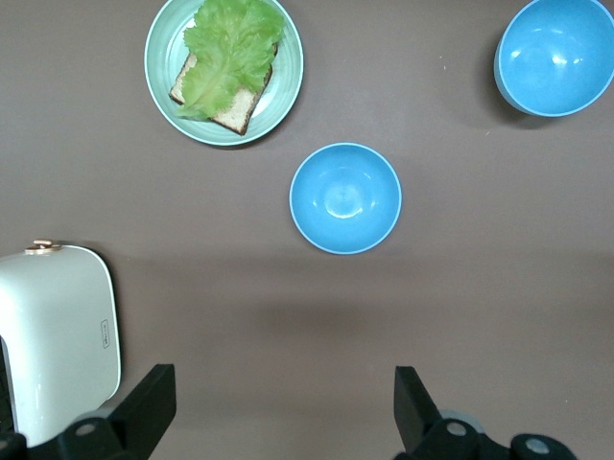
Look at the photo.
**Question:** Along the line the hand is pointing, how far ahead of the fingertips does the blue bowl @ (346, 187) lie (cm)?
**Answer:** ~33.6 cm

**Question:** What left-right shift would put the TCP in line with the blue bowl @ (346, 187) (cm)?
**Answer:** right 5.8 cm

